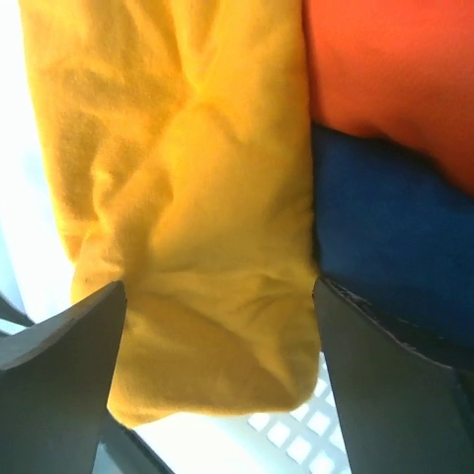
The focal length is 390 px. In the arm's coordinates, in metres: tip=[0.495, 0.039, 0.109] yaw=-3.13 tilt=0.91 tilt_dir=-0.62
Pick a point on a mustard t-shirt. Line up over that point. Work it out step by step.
Mustard t-shirt: at (194, 197)
Spot straight below the gripper: (221, 286)
Gap right in the image ≈ -0.004 m
Gap up in the image ≈ 0.037 m
Image right, in the arm's axes = (cos(yaw), sin(yaw)) = (cos(-3.13), sin(-3.13)) = (-1.000, -0.012)
Image up, in the arm's axes = (-sin(yaw), cos(yaw)) = (0.012, -1.000)
Move = gap right · image right + gap up · image up = -0.004 · (-1.000, -0.012) + 0.037 · (0.012, -1.000) = (0.004, -0.037) m
Goal = tip + move = (0.495, 0.039) + (0.004, -0.037) = (0.499, 0.002) m
Length of the move = √(0.004² + (-0.037)²) = 0.037 m
Lined up to begin with (within 0.02 m)? 0.037 ≥ 0.02, so no
